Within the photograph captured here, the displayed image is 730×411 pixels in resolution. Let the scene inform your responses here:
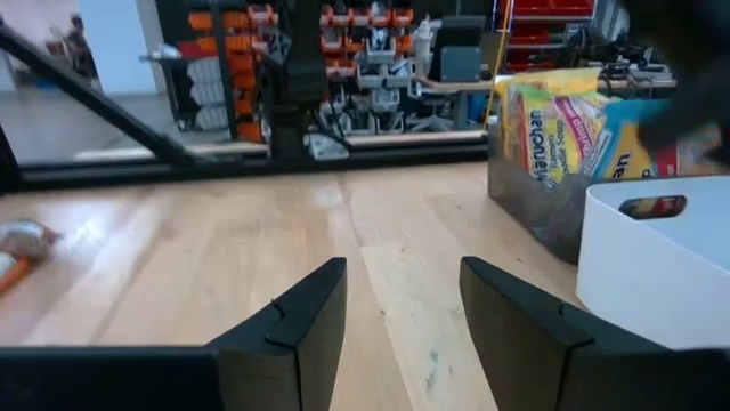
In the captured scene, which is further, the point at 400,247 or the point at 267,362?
the point at 400,247

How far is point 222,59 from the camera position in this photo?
2.29 meters

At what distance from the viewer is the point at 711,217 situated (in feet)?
0.91

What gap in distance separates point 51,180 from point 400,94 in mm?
1855

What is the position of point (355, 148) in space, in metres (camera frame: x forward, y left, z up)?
(0.567, 0.018, 0.090)

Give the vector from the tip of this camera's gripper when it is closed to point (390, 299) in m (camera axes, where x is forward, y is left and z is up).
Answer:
(0.167, -0.007, -0.050)

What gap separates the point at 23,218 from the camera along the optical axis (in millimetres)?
403

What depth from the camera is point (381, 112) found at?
213.9 centimetres

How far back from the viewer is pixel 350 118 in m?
2.14

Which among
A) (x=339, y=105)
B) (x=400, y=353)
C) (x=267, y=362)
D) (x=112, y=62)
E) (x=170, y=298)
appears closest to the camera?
(x=267, y=362)

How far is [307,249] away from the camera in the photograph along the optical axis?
34.2 centimetres

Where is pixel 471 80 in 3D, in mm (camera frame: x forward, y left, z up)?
(2078, -589, 719)

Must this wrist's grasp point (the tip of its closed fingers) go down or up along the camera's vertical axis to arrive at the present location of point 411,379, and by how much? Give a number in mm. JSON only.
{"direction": "down", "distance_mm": 80}

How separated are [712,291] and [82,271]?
0.43m

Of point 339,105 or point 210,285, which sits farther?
point 339,105

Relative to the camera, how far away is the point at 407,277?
300mm

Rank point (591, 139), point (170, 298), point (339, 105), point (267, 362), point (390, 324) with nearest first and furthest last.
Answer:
point (267, 362) < point (390, 324) < point (170, 298) < point (591, 139) < point (339, 105)

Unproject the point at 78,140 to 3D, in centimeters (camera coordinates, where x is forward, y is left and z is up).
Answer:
(330.2, 261.3, 60.4)

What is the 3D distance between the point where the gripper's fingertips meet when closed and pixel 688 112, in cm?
15.5

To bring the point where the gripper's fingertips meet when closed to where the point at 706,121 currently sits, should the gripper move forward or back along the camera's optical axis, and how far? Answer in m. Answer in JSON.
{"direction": "forward", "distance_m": 0.050}

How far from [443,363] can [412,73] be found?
2.13 meters

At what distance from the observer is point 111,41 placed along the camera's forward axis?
4272 millimetres

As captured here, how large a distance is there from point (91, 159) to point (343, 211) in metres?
0.40

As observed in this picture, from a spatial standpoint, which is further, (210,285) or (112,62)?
(112,62)

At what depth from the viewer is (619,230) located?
22.2 centimetres

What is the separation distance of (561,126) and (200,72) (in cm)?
247.3
